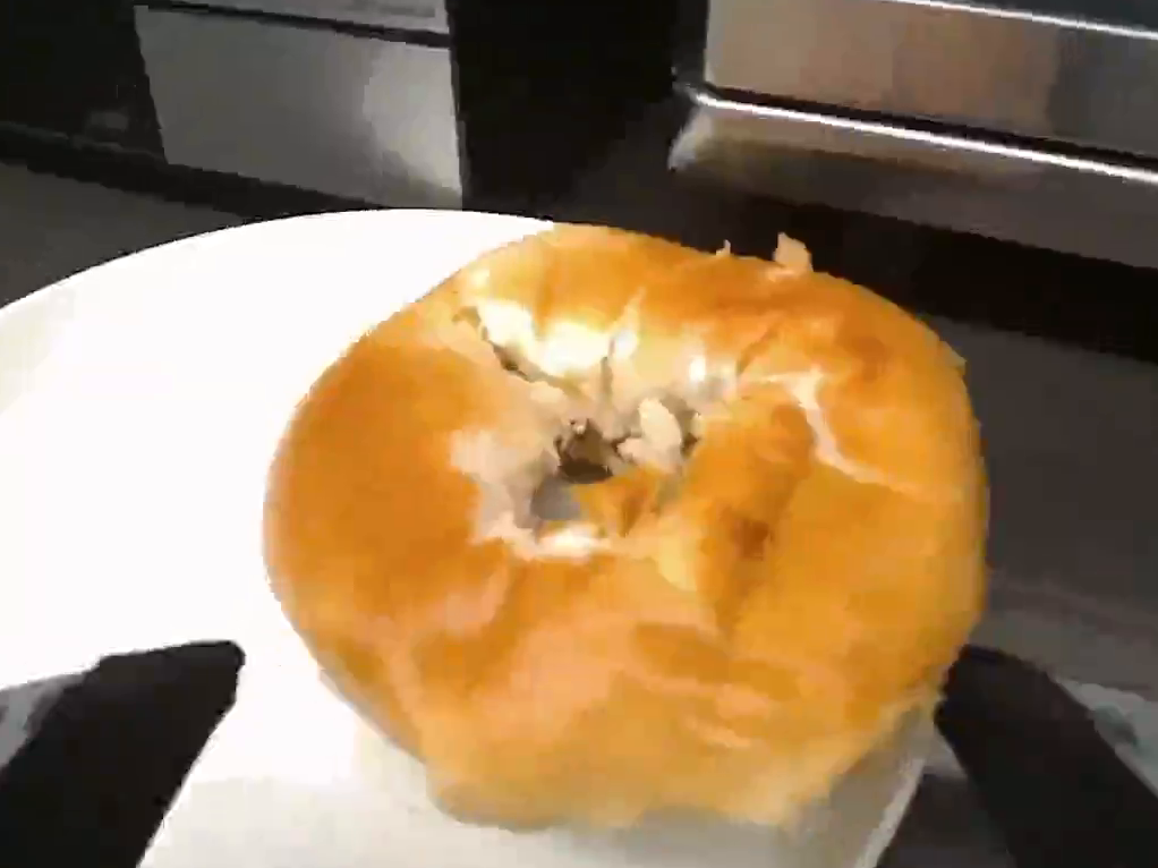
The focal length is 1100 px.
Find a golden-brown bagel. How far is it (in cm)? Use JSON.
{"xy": [715, 623], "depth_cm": 11.2}
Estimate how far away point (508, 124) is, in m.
0.238
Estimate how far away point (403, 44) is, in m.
0.221
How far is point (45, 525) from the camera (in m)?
0.178
